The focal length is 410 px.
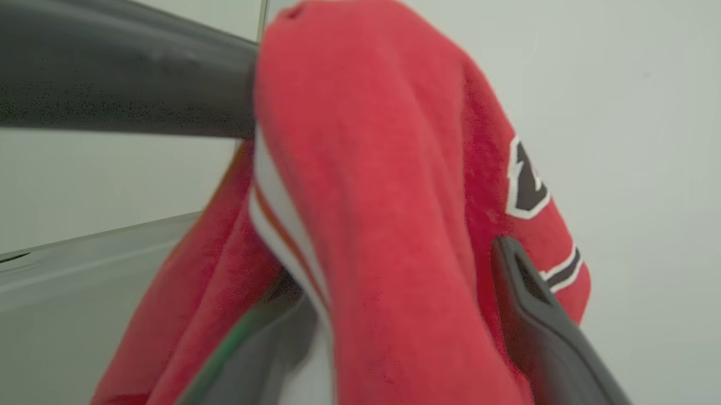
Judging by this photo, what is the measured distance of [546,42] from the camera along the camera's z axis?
0.576 metres

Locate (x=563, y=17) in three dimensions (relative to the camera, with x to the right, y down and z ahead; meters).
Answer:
(0.286, -0.263, 0.552)

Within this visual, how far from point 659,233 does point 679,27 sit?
262mm

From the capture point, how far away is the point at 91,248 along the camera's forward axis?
64.1cm

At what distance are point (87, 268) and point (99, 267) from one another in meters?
0.018

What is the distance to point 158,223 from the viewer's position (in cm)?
77.5

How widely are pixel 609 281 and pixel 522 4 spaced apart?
435mm

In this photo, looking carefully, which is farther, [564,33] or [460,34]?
[460,34]

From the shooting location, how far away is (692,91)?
17.65 inches

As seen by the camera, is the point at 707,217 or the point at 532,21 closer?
the point at 707,217

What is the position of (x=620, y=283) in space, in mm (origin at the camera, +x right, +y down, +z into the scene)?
(376, 117, 544)

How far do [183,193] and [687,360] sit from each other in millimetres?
841

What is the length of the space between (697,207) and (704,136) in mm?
89

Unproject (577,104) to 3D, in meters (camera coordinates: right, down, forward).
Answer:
(0.309, -0.143, 0.555)

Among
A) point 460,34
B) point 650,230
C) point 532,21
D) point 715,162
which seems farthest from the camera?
point 460,34

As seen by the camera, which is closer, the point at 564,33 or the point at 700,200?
the point at 700,200

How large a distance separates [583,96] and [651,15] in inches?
4.92

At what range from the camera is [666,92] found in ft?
1.540

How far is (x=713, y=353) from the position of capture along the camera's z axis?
1.524 ft

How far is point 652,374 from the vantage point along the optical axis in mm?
525

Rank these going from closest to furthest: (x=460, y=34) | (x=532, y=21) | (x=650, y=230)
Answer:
1. (x=650, y=230)
2. (x=532, y=21)
3. (x=460, y=34)

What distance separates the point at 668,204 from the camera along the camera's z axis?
0.483 metres

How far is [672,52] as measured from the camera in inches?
18.06
